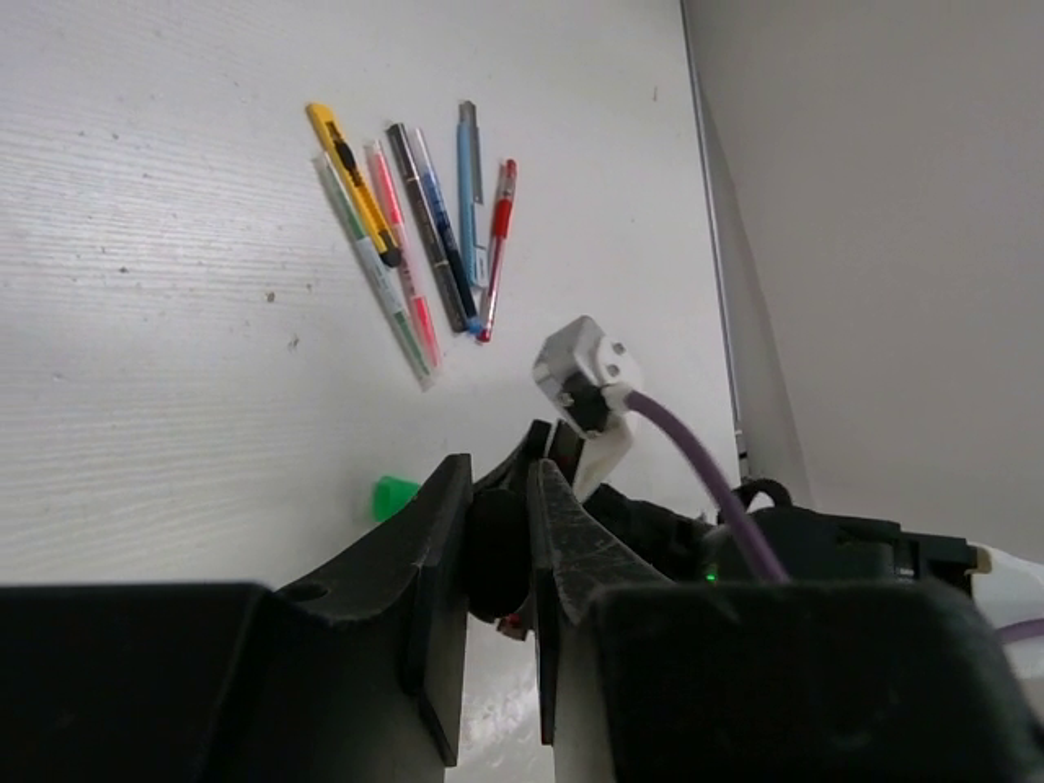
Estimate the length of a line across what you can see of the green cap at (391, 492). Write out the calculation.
Physical size ≈ 2.7 cm
Edges: (373, 511), (405, 479)
Size in pixels = √((405 - 373)² + (511 - 479)²) = 45 px
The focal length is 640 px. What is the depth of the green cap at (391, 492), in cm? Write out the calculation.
Depth = focal length × physical size / size in pixels = 640 × 2.7 / 45 = 38.4 cm
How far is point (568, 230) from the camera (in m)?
0.55
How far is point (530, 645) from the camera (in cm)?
46.3
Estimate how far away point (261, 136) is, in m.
0.34
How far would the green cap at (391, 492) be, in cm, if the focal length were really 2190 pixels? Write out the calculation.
Depth = focal length × physical size / size in pixels = 2190 × 2.7 / 45 = 131.4 cm
